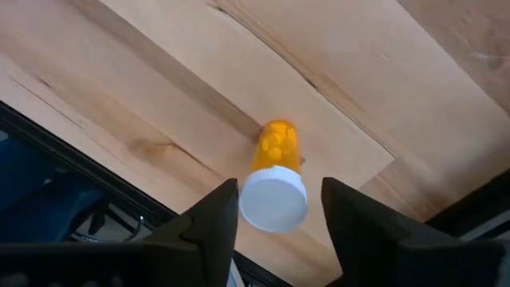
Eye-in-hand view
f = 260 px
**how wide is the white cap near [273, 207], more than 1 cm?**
yes

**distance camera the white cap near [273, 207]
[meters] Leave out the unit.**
0.093

